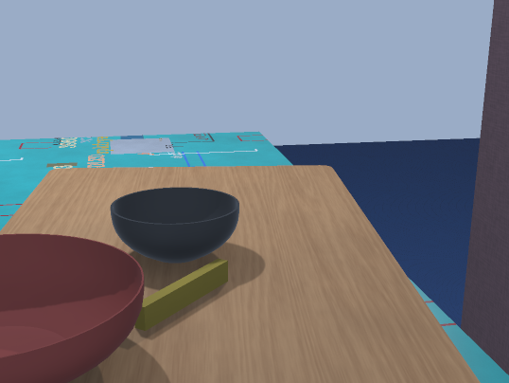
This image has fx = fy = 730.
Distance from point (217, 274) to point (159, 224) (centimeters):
5
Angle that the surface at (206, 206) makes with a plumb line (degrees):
16
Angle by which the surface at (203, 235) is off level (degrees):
79
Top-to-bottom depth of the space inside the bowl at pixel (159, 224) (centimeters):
4
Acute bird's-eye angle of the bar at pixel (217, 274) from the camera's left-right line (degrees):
58
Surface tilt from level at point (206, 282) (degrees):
90
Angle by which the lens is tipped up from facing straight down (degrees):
74
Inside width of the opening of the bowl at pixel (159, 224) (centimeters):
9
